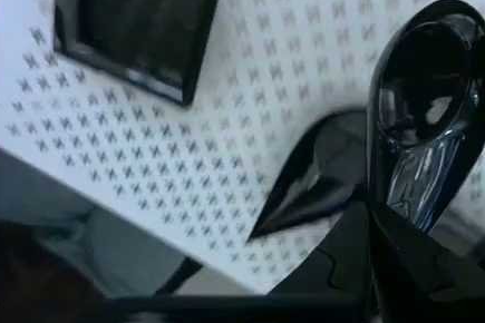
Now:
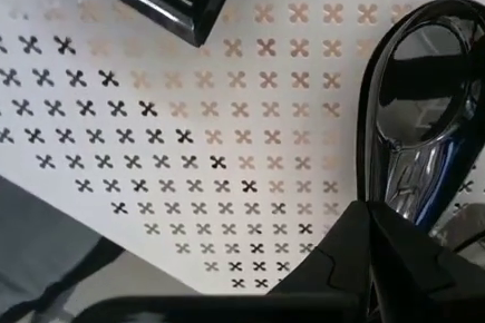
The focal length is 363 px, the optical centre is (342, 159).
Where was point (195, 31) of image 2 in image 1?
[185, 101]
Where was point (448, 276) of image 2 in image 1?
on the gripper
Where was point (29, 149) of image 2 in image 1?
[109, 183]
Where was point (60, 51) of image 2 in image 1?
[118, 119]
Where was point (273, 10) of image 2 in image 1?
[237, 76]
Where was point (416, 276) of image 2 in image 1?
on the gripper
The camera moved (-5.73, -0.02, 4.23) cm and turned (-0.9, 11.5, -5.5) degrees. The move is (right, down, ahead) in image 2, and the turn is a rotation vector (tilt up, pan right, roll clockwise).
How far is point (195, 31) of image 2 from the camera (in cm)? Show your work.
Match in image 1: (185, 101)
Lens distortion: small
With the camera's turn undone = (185, 101) rotated by (0.9, -11.5, 5.5) degrees = (96, 68)
Parallax in x = 96 - 195 = -99 px
Pixels from centre = 96 - 342 = -246 px
Depth = (focal length * move right - pixels from centre * move ahead) / parallax = (363 * (-5.73) - (-246) * 4.23) / (-99) = (-2079.99 - (-1040.58)) / (-99) = -1039.41 / (-99) = 10.5 cm
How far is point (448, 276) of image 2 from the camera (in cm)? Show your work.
Match in image 1: it moves with the camera, so can't triangulate
Depth by eye ~ 6.3 cm
